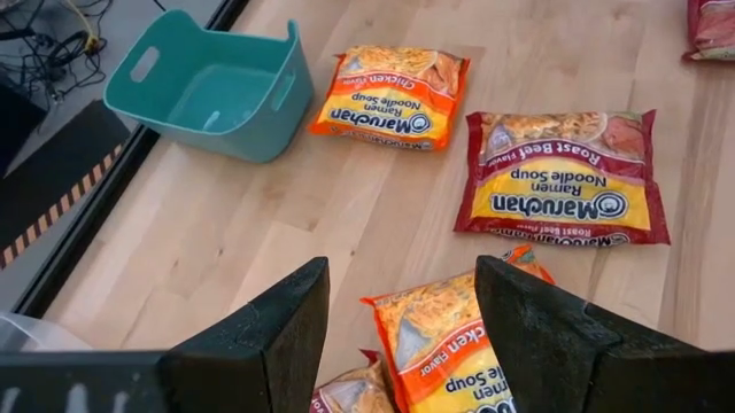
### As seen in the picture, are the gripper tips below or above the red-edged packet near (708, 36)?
In the picture, the gripper tips are below the red-edged packet near (708, 36).

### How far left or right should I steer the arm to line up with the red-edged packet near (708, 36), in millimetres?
My estimate is 276 mm to the right.

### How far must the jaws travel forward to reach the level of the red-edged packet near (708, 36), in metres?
0.251 m along the approach axis.

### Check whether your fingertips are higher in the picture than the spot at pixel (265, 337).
Yes.

